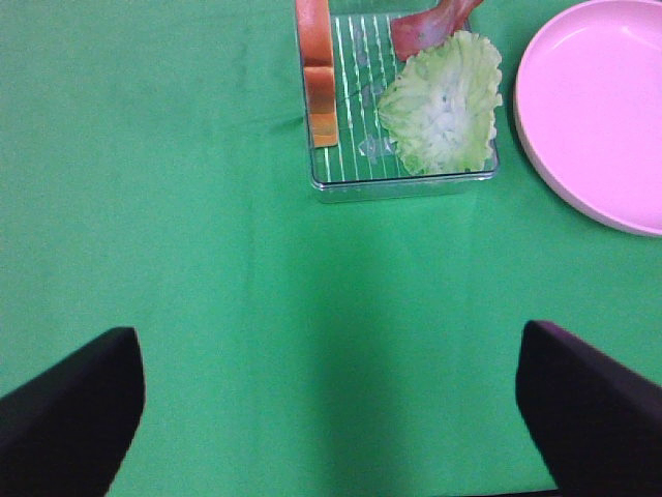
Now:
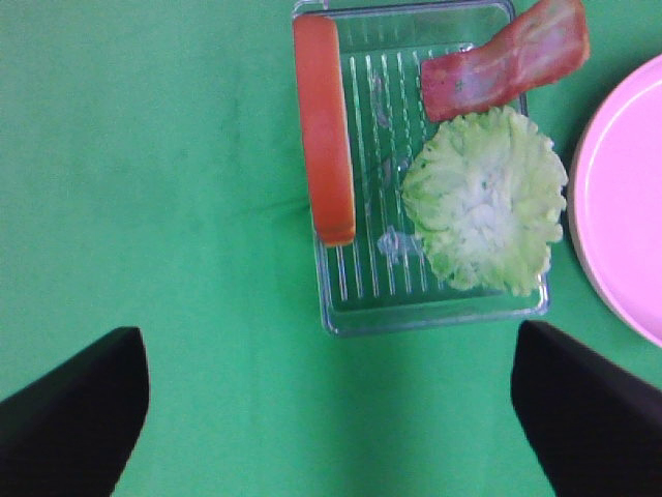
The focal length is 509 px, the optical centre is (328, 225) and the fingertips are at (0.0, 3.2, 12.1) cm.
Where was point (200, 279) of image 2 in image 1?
[209, 172]
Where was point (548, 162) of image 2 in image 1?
[487, 53]
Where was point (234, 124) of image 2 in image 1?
[242, 61]
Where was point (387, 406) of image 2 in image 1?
[367, 274]
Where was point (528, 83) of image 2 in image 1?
[468, 8]
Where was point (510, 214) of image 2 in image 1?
[465, 112]
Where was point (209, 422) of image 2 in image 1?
[210, 285]
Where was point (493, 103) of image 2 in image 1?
[447, 38]
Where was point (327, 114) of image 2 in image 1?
out of view
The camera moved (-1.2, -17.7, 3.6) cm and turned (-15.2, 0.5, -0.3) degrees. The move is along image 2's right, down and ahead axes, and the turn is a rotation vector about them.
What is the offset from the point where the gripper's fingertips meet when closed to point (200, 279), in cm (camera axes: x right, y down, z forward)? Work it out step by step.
In image 1: (209, 172)
Lens distortion: small
With the camera's turn undone = (209, 172) rotated by (15.2, -0.5, 0.3) degrees = (197, 27)
Shift in y = 27 - 279 = -252 px
Pixels from centre = 27 - 225 = -198 px
Depth = (focal length * move down - pixels from centre * move ahead) / shift = (509 * (-17.7) - (-198) * 3.6) / (-252) = (-9009.3 - (-712.8)) / (-252) = -8296.5 / (-252) = 32.9 cm
Right of the camera = (x - centre x) * depth / focal length = (200 - 328) * 32.9 / 509 = -8.3 cm
Down from the camera = (y - centre y) * depth / focal length = (279 - 225) * 32.9 / 509 = 3.5 cm
Offset = (right, down, depth) - fingertips = (-8.3, 3.5, 32.9) - (0.0, 3.2, 12.1) = (-8.3, 0.3, 20.8) cm
Between the fingers? no
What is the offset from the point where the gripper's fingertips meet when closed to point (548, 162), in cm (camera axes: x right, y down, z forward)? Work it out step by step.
In image 1: (487, 53)
Lens distortion: small
With the camera's turn undone = (487, 53) rotated by (15.2, -0.5, 0.3) degrees = (505, -115)
Shift in y = -115 - 162 = -277 px
Pixels from centre = -115 - 225 = -340 px
Depth = (focal length * move down - pixels from centre * move ahead) / shift = (509 * (-17.7) - (-340) * 3.6) / (-277) = (-9009.3 - (-1224)) / (-277) = -7785.3 / (-277) = 28.1 cm
Right of the camera = (x - centre x) * depth / focal length = (548 - 328) * 28.1 / 509 = 12.1 cm
Down from the camera = (y - centre y) * depth / focal length = (162 - 225) * 28.1 / 509 = -3.5 cm
Offset = (right, down, depth) - fingertips = (12.1, -3.5, 28.1) - (0.0, 3.2, 12.1) = (12.1, -6.7, 16.0) cm
Between the fingers? no
